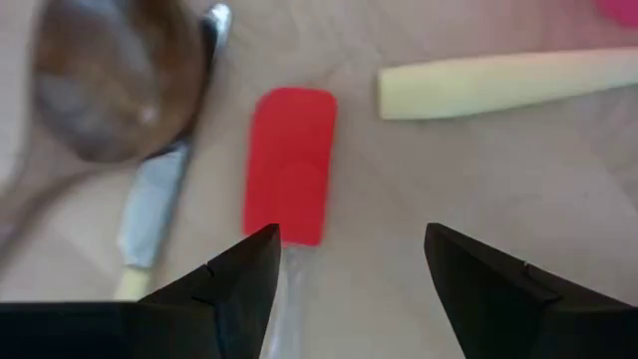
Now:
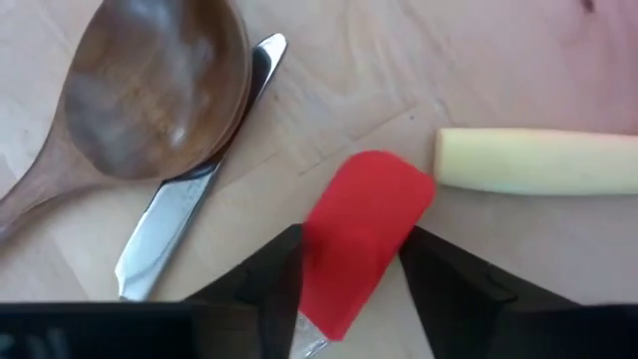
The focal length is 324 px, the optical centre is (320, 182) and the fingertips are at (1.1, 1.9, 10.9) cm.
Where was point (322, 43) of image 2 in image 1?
[266, 10]
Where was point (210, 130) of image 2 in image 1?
[178, 106]
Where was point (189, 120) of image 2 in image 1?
[156, 99]
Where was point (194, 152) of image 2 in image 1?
[167, 128]
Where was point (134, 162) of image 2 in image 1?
[112, 146]
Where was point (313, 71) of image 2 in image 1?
[261, 36]
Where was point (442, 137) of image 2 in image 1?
[380, 78]
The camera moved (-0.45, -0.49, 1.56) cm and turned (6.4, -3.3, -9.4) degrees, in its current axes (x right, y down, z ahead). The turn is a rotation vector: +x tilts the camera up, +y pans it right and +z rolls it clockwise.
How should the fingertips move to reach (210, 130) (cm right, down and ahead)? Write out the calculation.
In image 1: (178, 106)
Lens distortion: small
With the camera's turn undone = (178, 106) rotated by (-6.4, 3.3, 9.4) degrees = (213, 125)
Disparity in y = 125 - 130 = -5 px, too small to triangulate
Estimated depth ≈ 9.5 cm
Right of the camera = (x - centre x) × depth / focal length = (210 - 320) × 9.5 / 324 = -3.2 cm
Down from the camera = (y - centre y) × depth / focal length = (130 - 182) × 9.5 / 324 = -1.5 cm
Offset = (right, down, depth) - fingertips = (-3.2, -1.5, 9.5) - (1.1, 1.9, 10.9) = (-4.3, -3.4, -1.4) cm
Between the fingers? no
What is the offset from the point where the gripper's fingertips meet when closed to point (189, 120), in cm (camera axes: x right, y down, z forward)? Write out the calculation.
In image 1: (156, 99)
Lens distortion: small
With the camera's turn undone = (156, 99) rotated by (-6.4, 3.3, 9.4) degrees = (194, 115)
Disparity in x = 194 - 189 = 5 px, too small to triangulate
Estimated depth ≈ 9.6 cm
Right of the camera = (x - centre x) × depth / focal length = (189 - 320) × 9.6 / 324 = -3.9 cm
Down from the camera = (y - centre y) × depth / focal length = (120 - 182) × 9.6 / 324 = -1.8 cm
Offset = (right, down, depth) - fingertips = (-3.9, -1.8, 9.6) - (1.1, 1.9, 10.9) = (-5.0, -3.7, -1.3) cm
Between the fingers? no
